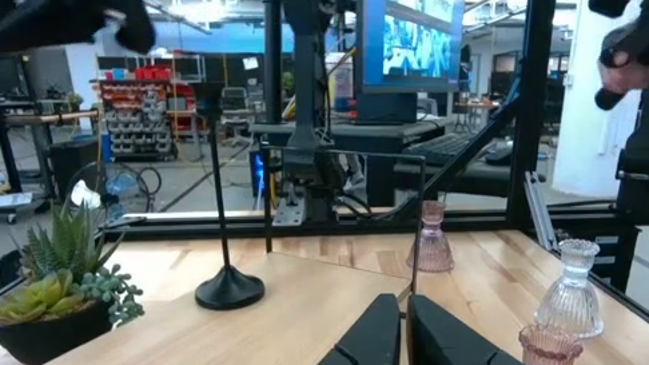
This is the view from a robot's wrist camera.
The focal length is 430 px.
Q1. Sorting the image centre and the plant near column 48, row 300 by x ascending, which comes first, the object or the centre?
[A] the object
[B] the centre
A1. A

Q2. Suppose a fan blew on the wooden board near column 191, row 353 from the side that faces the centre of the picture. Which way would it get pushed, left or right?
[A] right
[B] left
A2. B

